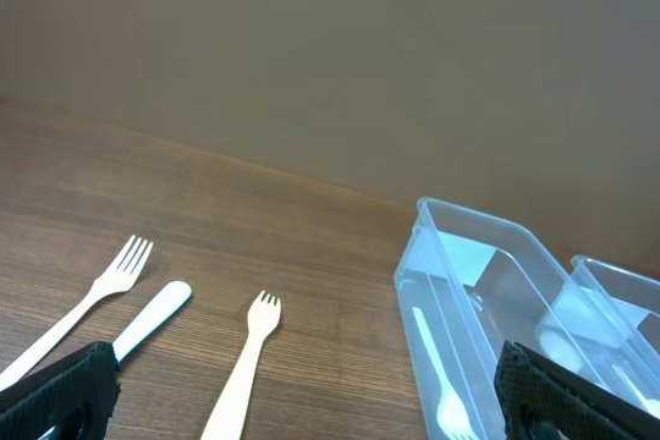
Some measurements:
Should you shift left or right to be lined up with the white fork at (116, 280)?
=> left
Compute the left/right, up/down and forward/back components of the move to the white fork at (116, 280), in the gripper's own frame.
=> left 159 mm; down 117 mm; forward 203 mm
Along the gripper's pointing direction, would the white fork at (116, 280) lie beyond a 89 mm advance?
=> yes
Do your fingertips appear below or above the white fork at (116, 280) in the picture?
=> below
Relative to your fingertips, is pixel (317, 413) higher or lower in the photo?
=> lower
